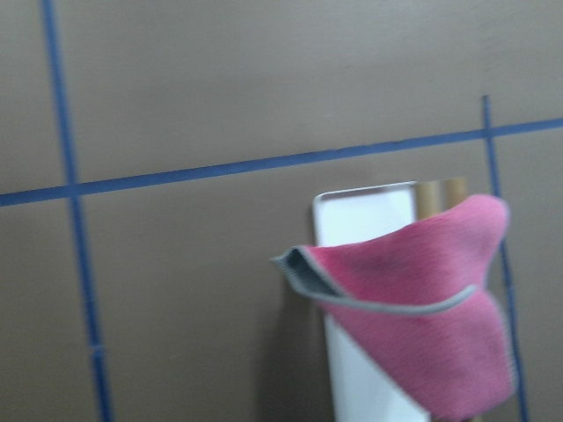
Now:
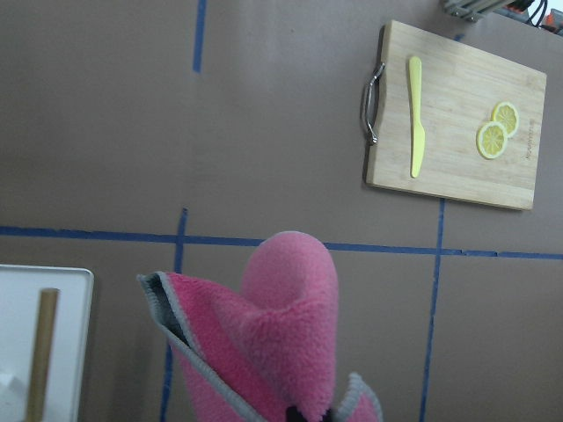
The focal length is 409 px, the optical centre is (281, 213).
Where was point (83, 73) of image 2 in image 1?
out of view
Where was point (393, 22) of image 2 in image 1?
out of view
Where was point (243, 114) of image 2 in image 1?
out of view
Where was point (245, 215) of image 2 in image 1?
[548, 92]
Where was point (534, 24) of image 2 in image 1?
out of view
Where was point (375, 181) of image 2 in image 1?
out of view
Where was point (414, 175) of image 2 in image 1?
out of view
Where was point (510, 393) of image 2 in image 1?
out of view
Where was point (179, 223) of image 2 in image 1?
[482, 115]
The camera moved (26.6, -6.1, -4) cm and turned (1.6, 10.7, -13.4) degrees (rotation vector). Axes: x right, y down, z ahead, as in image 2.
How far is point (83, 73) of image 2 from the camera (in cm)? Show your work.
Match in image 1: out of view, so can't triangulate
Depth by eye ~ 44.9 cm
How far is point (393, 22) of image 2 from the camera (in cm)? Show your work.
Match in image 1: out of view, so can't triangulate
Depth by eye ~ 58.0 cm
